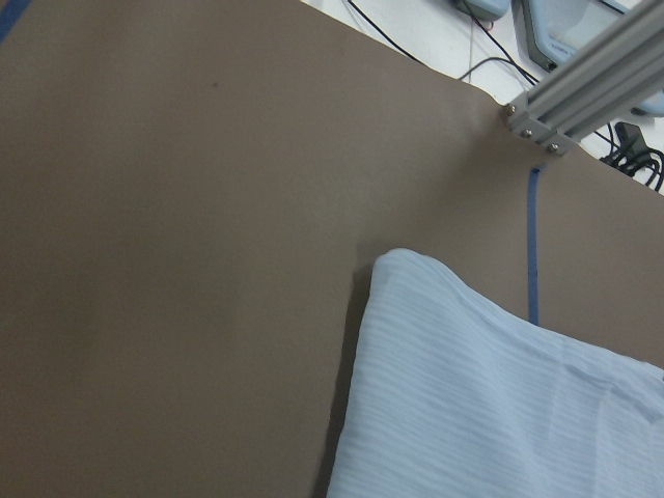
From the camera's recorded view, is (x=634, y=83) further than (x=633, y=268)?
No

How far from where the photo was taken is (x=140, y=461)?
0.23 meters

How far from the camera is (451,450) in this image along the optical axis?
299mm

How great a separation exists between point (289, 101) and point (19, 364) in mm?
231

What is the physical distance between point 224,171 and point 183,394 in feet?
0.44

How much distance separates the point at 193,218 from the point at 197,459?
0.426 ft

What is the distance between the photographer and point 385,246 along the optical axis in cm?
33.5

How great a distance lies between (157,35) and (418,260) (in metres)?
0.23

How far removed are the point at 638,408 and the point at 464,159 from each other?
0.798ft

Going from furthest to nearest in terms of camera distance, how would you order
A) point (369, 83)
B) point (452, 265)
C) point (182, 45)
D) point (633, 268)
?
point (633, 268) → point (369, 83) → point (452, 265) → point (182, 45)

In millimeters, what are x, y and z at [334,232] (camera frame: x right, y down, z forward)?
(1, -13, 319)

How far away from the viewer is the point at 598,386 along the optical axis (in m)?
0.37

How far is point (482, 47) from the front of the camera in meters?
0.66

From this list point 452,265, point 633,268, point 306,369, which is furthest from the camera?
point 633,268

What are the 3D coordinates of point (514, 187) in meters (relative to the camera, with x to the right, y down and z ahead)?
(0.156, -0.056, 0.415)

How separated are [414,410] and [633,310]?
0.25m

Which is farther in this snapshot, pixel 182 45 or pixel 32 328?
pixel 182 45

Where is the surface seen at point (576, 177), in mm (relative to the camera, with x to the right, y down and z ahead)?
(232, -70, 459)

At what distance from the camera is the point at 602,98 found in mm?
388

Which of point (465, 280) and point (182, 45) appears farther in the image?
point (465, 280)

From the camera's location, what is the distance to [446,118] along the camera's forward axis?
409 millimetres

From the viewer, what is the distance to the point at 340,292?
306 millimetres

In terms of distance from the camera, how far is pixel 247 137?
317mm
